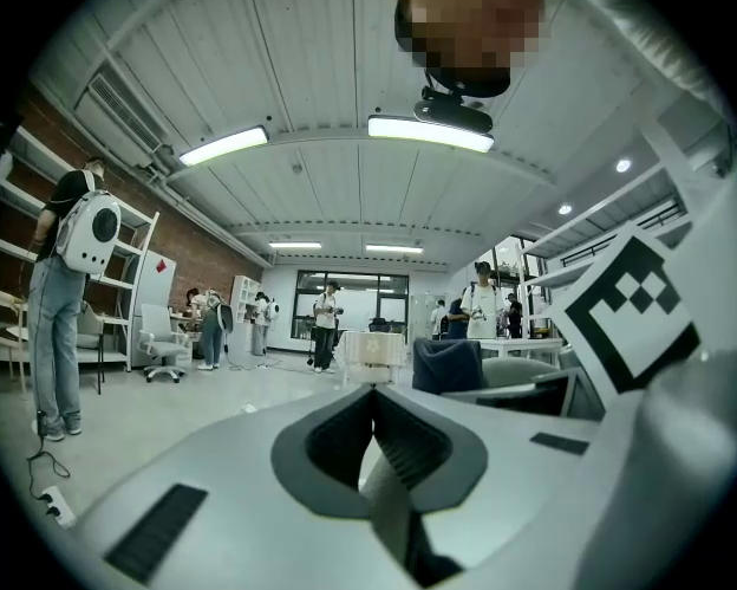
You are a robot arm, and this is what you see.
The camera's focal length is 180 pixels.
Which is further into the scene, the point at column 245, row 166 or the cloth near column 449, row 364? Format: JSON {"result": "point at column 245, row 166"}
